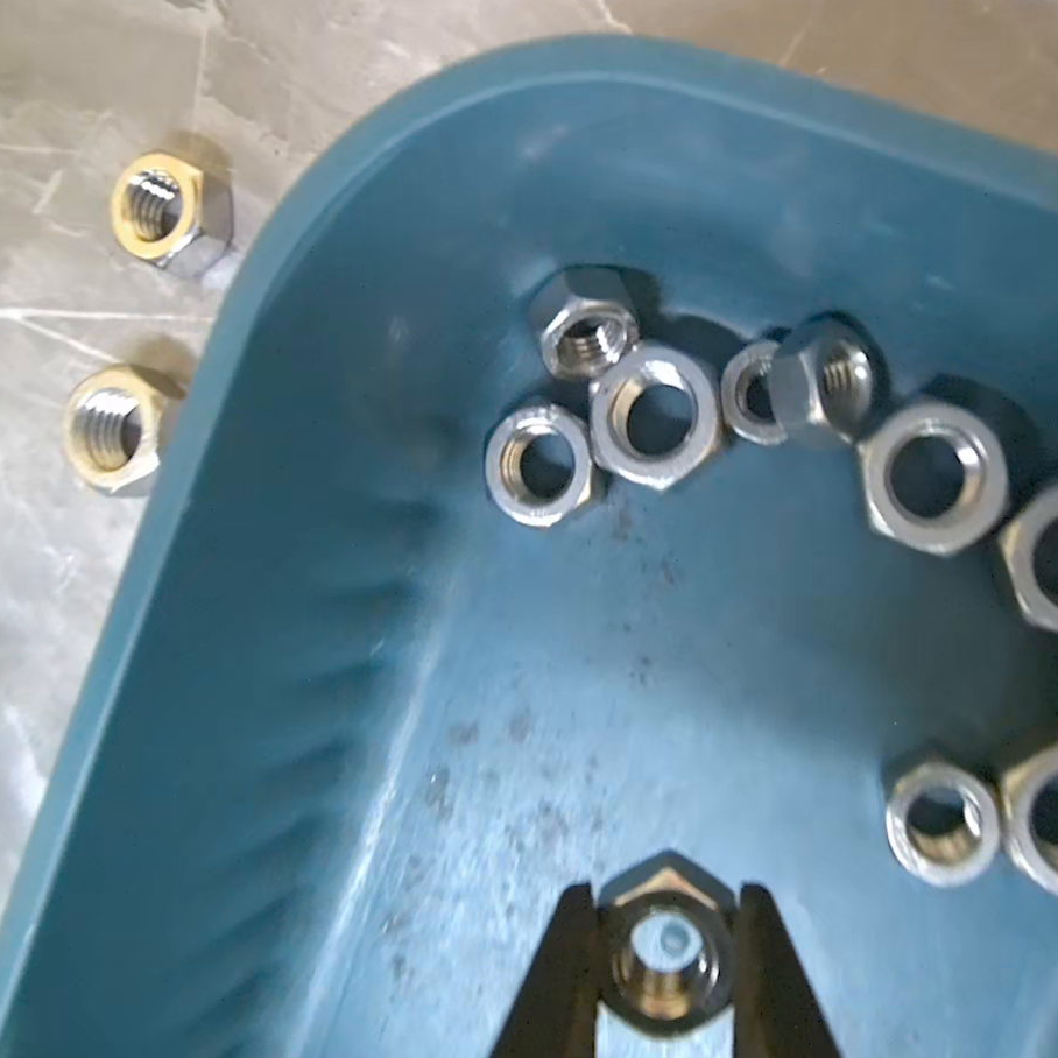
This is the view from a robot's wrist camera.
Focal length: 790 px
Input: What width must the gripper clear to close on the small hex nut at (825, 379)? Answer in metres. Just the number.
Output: 0.019
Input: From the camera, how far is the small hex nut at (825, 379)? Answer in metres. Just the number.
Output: 0.139
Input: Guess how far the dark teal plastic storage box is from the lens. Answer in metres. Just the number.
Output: 0.169
